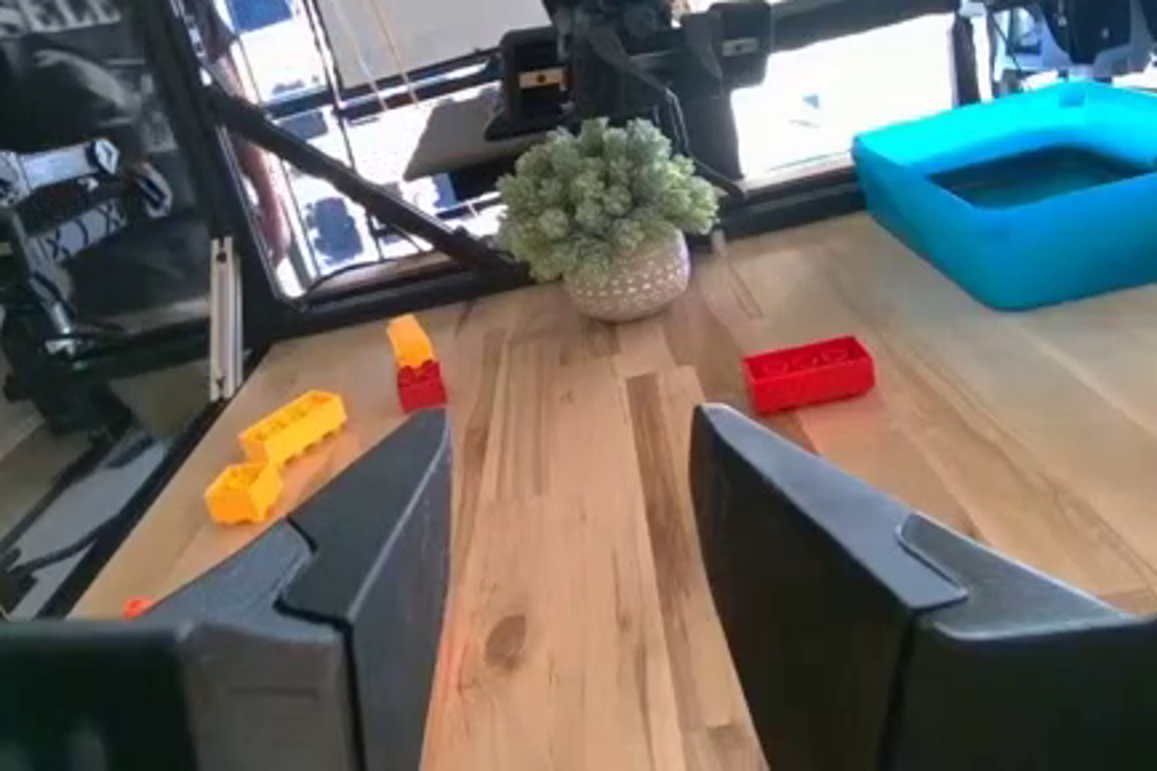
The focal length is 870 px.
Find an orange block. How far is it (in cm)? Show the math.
Position in the image: (243, 494)
Opposite edges: (206, 493), (281, 493)
Size in pixels = 281 - 206 = 75 px
Physical size ≈ 4.3 cm
Depth = focal length * physical size / size in pixels = 870 * 4.3 / 75 = 49.9 cm
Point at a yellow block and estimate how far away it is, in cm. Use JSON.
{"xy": [414, 353], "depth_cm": 62.1}
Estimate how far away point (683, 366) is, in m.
0.546
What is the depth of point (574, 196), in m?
0.595
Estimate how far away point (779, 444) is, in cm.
9.3
